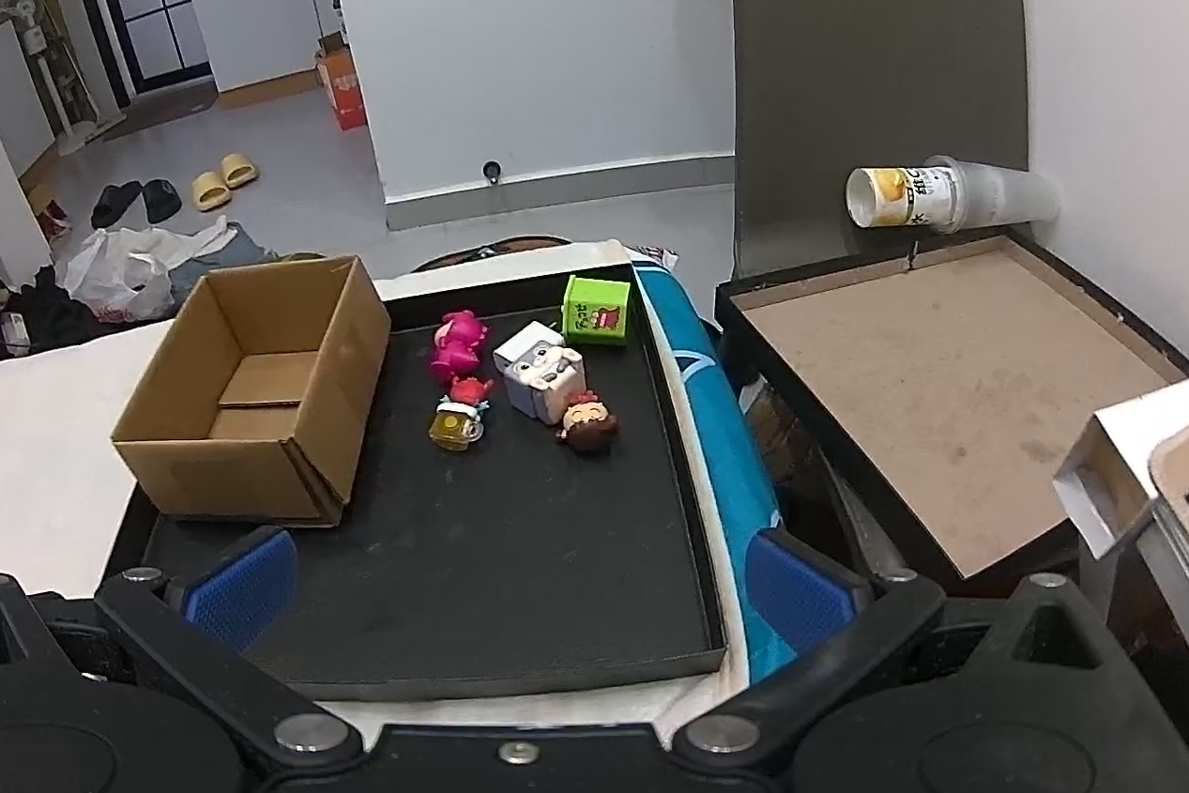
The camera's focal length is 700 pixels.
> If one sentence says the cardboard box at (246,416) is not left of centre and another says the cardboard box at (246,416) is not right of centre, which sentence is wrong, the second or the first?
the first
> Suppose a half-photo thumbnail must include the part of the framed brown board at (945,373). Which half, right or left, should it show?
right
